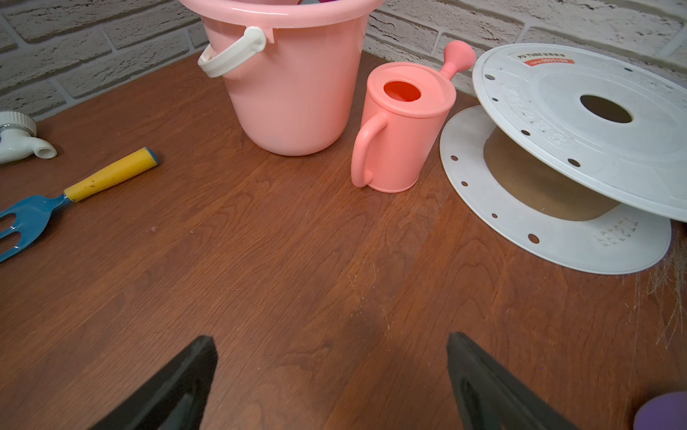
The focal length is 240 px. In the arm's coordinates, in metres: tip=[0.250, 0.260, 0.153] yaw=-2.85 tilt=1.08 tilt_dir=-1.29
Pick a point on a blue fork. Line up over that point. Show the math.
Blue fork: at (134, 162)
Spot straight below the gripper: (329, 375)
Gap right in the picture: about -0.261 m
Gap up in the picture: about 0.216 m
Picture right, in the arm's axes = (cos(yaw), sin(yaw)) = (cos(-2.85), sin(-2.85)) = (-0.958, -0.287)
Picture up, in the arm's axes = (-sin(yaw), cos(yaw)) = (0.287, -0.958)
Move = gap right * picture right + gap up * picture up = -0.261 * (-0.958, -0.287) + 0.216 * (0.287, -0.958) = (0.312, -0.132) m
Target = tip + move = (0.250, 0.260) + (0.312, -0.132) = (0.562, 0.128) m
Distance to move = sqrt(0.312^2 + (-0.132)^2) = 0.339 m
Lined up before moving (within 0.02 m)? 0.339 >= 0.02, so no
